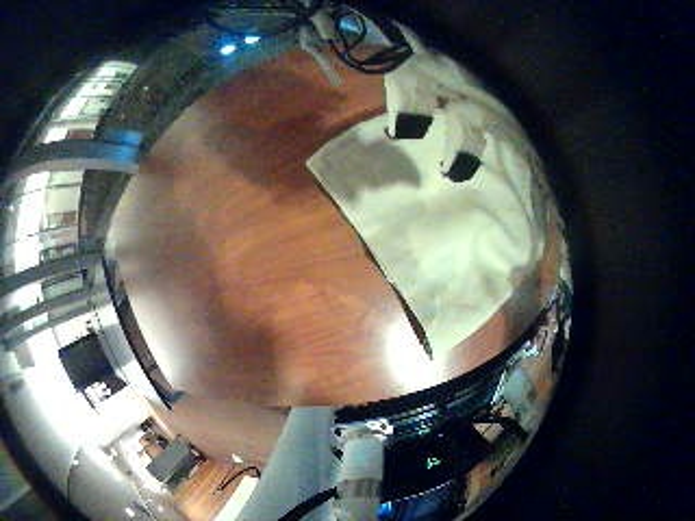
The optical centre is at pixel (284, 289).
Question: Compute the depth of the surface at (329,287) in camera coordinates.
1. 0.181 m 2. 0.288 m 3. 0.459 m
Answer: 1.

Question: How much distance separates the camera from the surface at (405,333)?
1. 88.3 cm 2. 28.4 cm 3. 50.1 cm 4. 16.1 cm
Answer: 4.

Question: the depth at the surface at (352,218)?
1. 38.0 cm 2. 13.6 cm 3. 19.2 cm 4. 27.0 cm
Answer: 2.

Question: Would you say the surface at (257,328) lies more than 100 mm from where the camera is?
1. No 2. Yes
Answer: 2.

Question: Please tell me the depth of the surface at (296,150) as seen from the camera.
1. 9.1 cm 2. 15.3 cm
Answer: 2.

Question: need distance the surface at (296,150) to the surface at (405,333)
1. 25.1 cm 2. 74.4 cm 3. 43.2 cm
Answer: 1.

